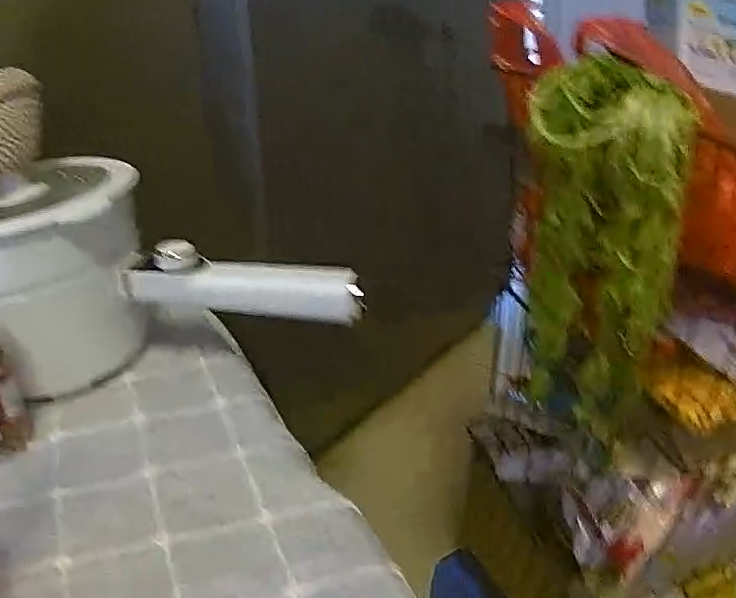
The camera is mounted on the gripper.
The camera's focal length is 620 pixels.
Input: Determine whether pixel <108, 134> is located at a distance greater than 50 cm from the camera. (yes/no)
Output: yes
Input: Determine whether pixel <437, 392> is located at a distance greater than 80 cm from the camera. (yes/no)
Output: yes
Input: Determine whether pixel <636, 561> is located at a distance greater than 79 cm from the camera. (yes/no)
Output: no
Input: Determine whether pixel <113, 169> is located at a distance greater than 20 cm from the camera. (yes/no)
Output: yes
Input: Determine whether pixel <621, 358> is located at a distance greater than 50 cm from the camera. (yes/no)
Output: no
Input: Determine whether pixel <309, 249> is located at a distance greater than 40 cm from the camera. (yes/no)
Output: yes
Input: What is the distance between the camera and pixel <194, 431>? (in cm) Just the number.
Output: 48.5
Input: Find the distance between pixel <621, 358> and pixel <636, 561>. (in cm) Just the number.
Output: 17.4
